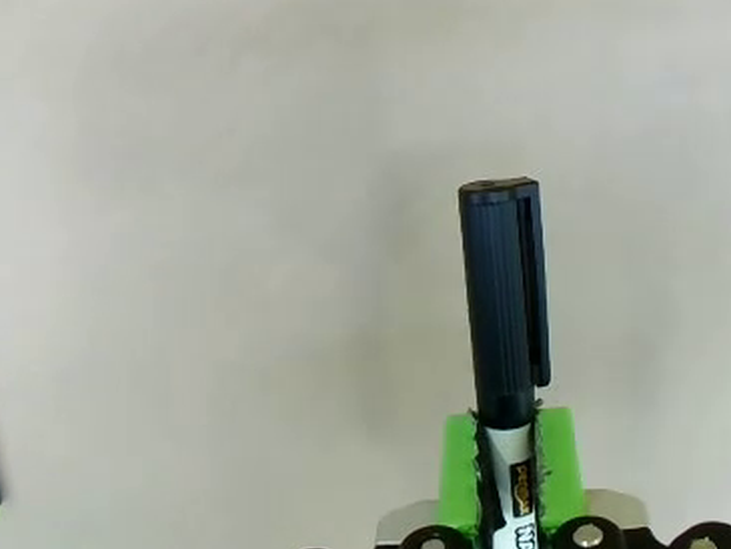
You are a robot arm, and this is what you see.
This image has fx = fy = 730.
Find the depth of the black cap at (497, 289).
[A] 0.13m
[B] 0.08m
A
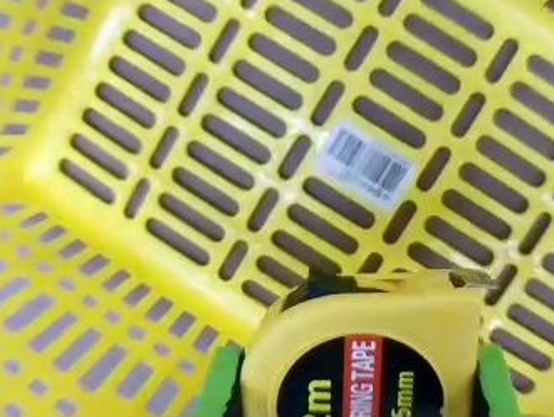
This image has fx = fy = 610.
Find the depth of the yellow basket at (366, 71).
[A] 0.63m
[B] 0.40m
[C] 0.25m
[D] 0.16m
C
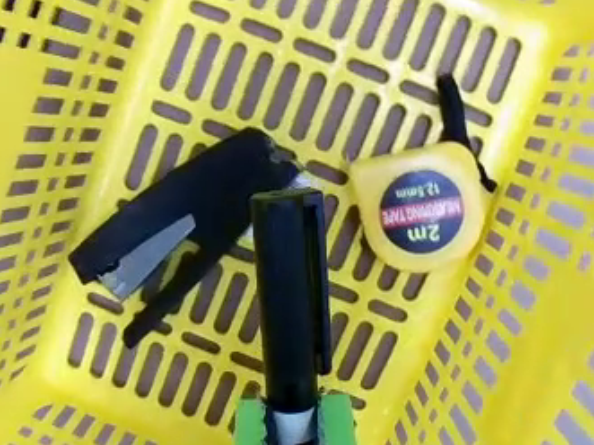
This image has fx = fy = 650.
Find the depth of the marker at (293, 401).
[A] 0.07m
[B] 0.25m
[C] 0.14m
[D] 0.04m
C
